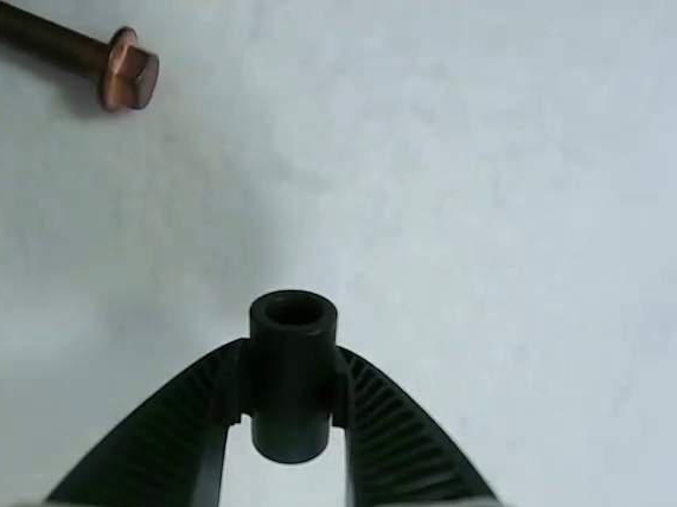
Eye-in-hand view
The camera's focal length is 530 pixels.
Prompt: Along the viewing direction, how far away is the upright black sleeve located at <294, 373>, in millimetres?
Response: around 115 millimetres

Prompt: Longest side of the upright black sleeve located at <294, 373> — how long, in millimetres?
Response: around 41 millimetres

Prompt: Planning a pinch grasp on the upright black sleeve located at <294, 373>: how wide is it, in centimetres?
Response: around 2 centimetres

